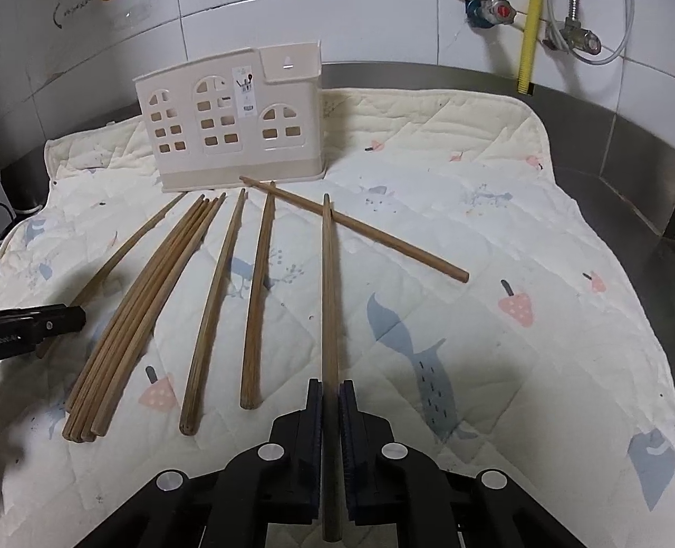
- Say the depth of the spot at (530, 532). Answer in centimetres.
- 4.4 centimetres
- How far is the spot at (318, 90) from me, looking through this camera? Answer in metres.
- 0.274 metres
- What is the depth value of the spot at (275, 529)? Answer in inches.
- 3.8 inches
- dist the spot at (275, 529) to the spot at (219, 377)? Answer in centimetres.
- 8.2 centimetres
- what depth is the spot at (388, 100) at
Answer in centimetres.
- 36.0 centimetres
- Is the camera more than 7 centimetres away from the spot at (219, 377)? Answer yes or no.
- yes
